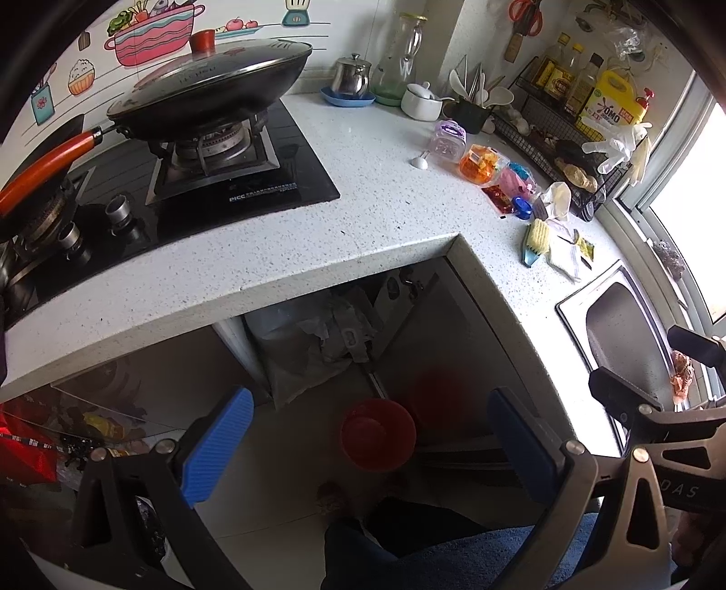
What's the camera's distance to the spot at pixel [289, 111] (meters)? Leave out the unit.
0.471

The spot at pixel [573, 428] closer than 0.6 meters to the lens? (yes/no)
yes

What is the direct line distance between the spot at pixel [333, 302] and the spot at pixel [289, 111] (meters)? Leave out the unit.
0.473

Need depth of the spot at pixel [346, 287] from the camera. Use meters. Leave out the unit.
0.732

